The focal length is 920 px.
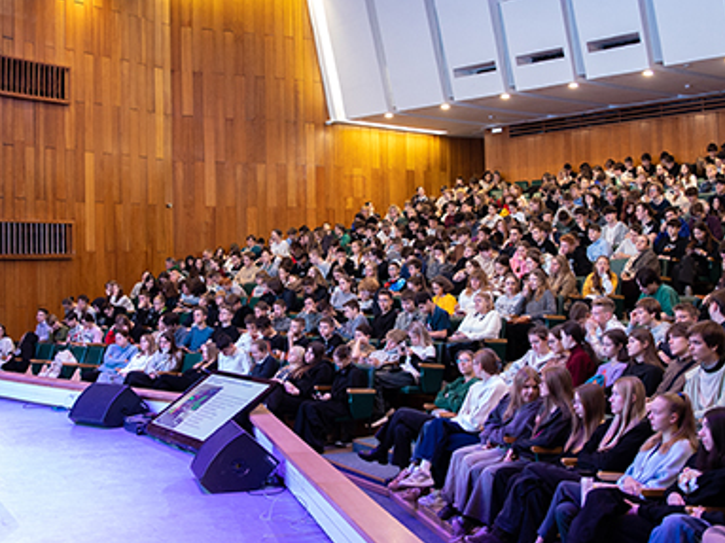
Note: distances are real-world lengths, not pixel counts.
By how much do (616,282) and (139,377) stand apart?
4123 millimetres

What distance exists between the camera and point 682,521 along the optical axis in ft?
10.4

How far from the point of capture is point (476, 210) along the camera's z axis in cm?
1323

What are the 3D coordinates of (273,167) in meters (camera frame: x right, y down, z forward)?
(-1.45, -1.69, 14.93)

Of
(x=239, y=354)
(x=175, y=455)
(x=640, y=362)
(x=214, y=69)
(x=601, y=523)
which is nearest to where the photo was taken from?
(x=601, y=523)

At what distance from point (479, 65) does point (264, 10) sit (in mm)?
3710

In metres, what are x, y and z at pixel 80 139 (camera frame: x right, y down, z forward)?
(-3.83, -1.80, 12.43)

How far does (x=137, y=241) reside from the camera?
13111 millimetres

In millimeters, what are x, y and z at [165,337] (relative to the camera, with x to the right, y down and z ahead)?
(-1744, 586, 8138)

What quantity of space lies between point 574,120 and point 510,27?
3.60 m

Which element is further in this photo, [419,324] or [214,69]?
[214,69]

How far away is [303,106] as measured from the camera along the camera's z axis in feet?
50.1

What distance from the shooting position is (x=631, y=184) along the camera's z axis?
12242mm

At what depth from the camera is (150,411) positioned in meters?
7.33

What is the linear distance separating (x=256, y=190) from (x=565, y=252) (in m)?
7.34

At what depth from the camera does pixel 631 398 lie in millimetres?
4101

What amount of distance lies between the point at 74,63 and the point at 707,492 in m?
11.0

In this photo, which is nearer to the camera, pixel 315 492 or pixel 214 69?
pixel 315 492

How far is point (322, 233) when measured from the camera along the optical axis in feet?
44.0

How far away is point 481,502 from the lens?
164 inches

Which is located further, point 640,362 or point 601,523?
point 640,362

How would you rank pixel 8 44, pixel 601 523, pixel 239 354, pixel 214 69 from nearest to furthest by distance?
pixel 601 523 → pixel 239 354 → pixel 8 44 → pixel 214 69

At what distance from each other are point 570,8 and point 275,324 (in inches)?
253
